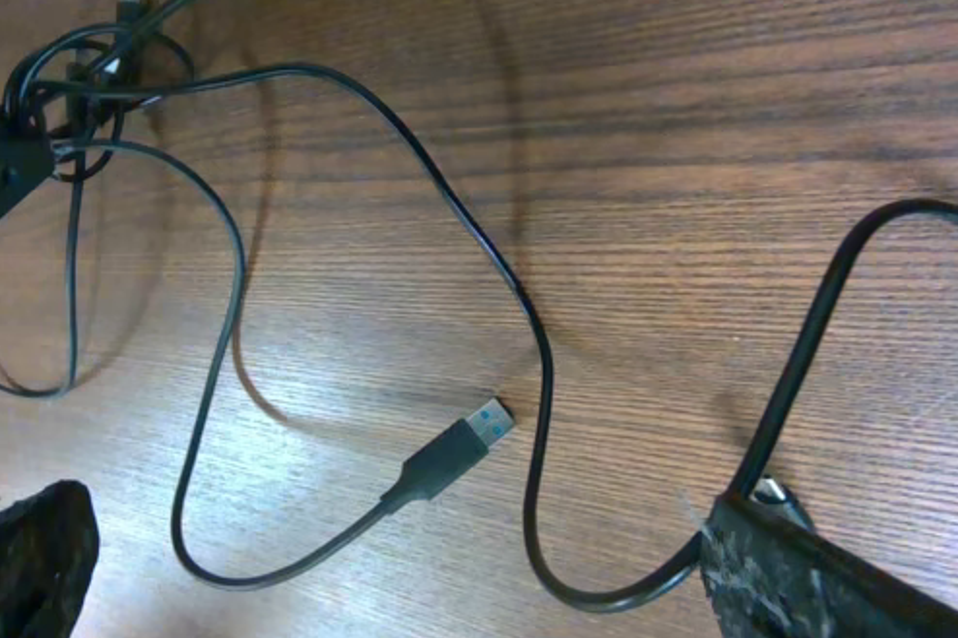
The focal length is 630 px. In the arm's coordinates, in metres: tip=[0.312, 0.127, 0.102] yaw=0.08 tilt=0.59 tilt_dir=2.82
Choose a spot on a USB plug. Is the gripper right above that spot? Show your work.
USB plug: at (439, 464)
Where the gripper would land: (602, 340)
Gap right in the image ≈ -0.051 m
Gap up in the image ≈ -0.052 m
Image right, in the arm's axes = (cos(yaw), sin(yaw)) = (cos(0.08), sin(0.08)) = (0.997, 0.080)
Image up, in the arm's axes = (-sin(yaw), cos(yaw)) = (-0.080, 0.997)
Move = gap right · image right + gap up · image up = -0.051 · (0.997, 0.080) + (-0.052) · (-0.080, 0.997) = (-0.047, -0.056) m
Goal = tip + move = (0.312, 0.127) + (-0.047, -0.056) = (0.265, 0.071) m
Length of the move = √((-0.047)² + (-0.056)²) = 0.073 m
Lined up (within 0.02 m)? 0.073 ≥ 0.02, so no
